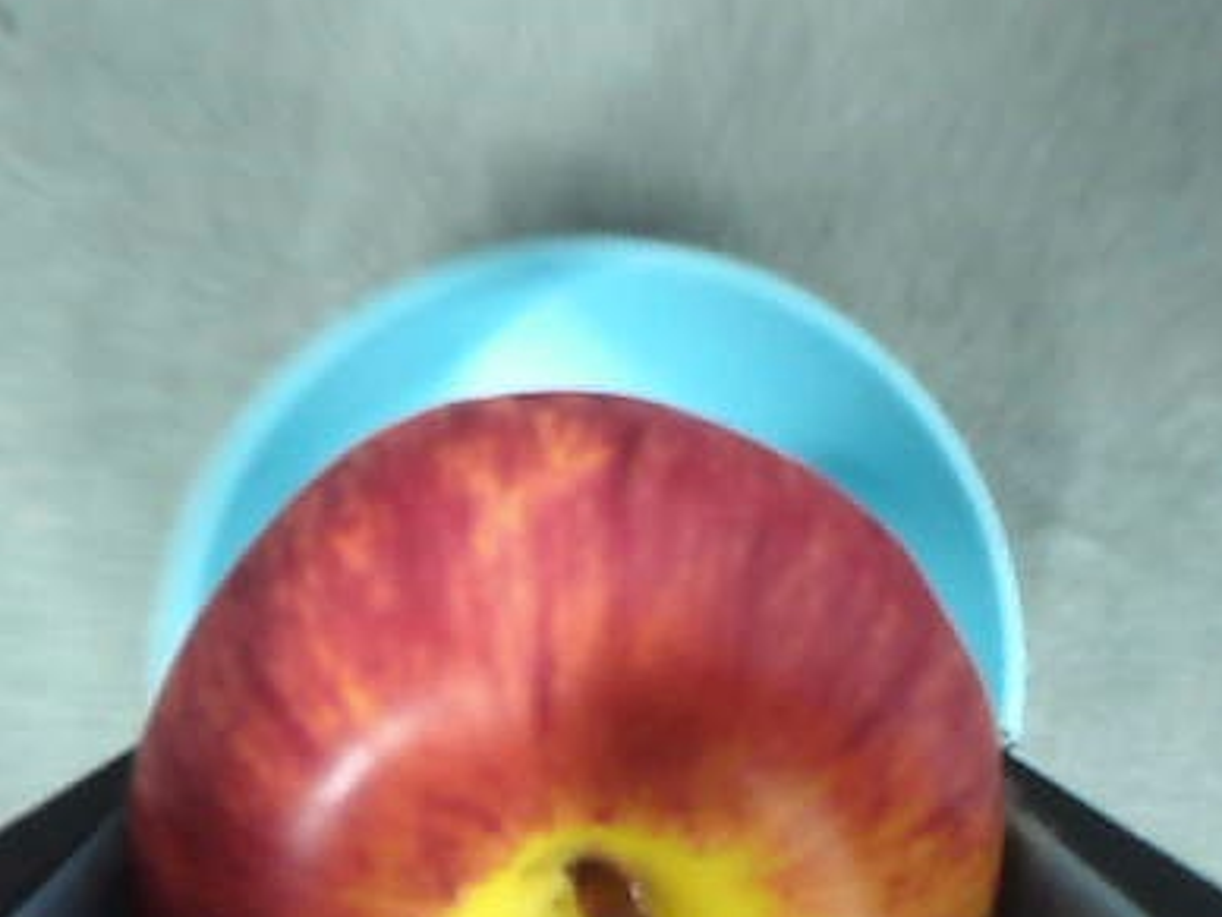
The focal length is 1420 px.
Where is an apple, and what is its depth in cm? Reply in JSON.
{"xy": [568, 764], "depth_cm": 9.3}
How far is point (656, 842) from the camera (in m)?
0.096
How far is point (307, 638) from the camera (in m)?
0.095
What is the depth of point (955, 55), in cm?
25.7
